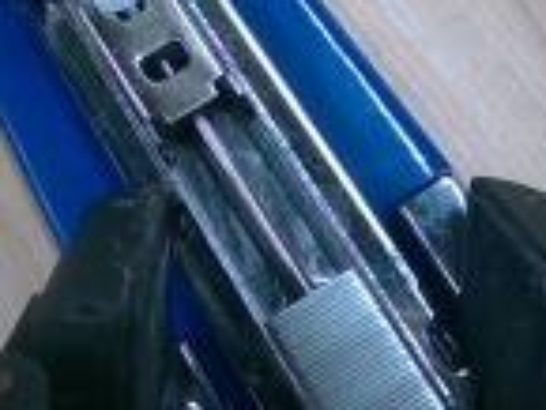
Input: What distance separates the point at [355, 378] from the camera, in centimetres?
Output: I'd estimate 8.9 cm.
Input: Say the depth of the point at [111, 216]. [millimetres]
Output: Roughly 90 mm.
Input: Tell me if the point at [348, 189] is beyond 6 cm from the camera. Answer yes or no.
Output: Yes.
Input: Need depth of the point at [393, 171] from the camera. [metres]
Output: Roughly 0.106 m.
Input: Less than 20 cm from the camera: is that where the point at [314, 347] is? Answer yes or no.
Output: Yes.
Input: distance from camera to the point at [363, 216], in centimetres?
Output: Maybe 9.5 cm.
